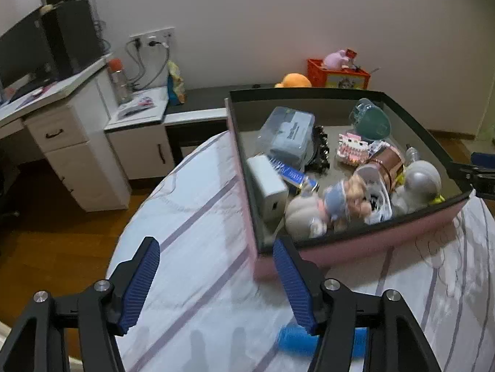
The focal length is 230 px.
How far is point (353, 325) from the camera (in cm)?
5.0
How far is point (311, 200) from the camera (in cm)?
17.0
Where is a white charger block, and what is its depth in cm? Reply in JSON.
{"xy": [271, 191], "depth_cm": 18.4}
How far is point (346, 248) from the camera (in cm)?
14.6
